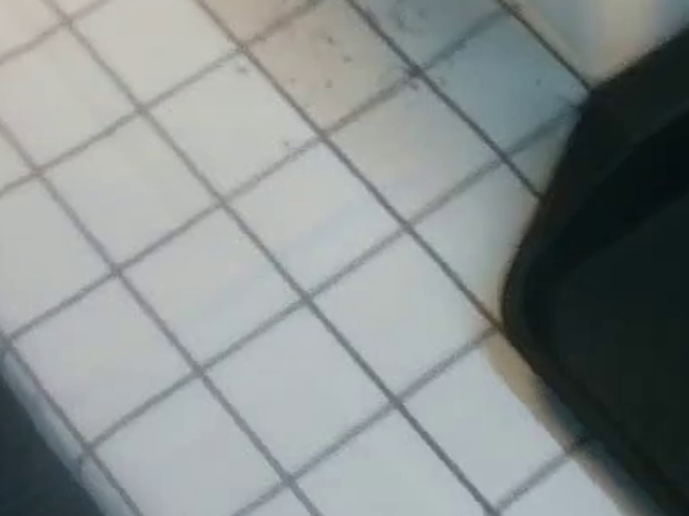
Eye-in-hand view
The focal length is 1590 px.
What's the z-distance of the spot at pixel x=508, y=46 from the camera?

Somewhere near 50.5 cm.

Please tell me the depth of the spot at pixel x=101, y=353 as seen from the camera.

Roughly 48.0 cm from the viewpoint.

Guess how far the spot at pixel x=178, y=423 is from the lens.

46.6 cm.

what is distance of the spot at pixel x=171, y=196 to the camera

That's 50.1 cm.

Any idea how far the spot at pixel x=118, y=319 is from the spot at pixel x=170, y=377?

approx 2.5 cm

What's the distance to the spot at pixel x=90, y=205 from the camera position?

The camera is 50.3 cm from the spot at pixel x=90, y=205.

